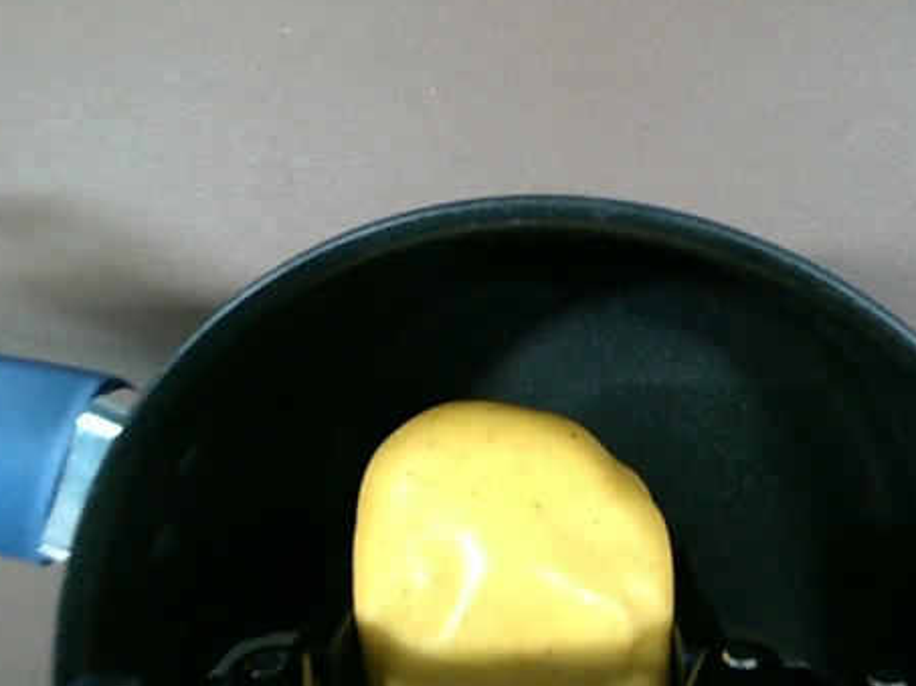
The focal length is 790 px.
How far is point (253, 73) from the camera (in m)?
0.209
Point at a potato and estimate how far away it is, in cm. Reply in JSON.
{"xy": [512, 591], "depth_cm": 12.6}
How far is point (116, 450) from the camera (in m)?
0.128
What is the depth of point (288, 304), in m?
0.124
